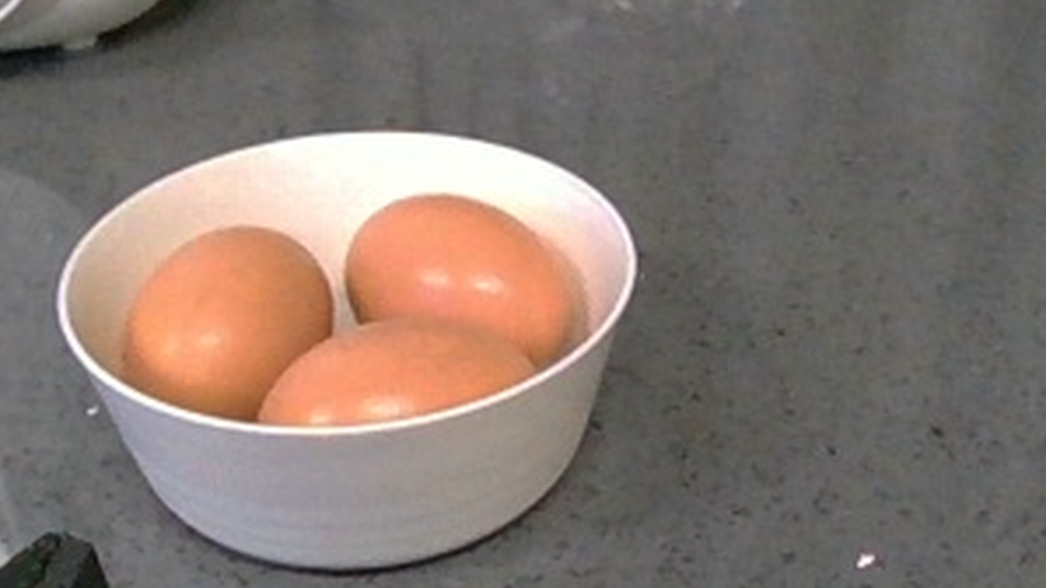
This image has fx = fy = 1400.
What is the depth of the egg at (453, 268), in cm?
31.8
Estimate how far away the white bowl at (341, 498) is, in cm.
27.7
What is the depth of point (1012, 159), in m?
0.43
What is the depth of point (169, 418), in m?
0.24
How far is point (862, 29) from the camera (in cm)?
52.7
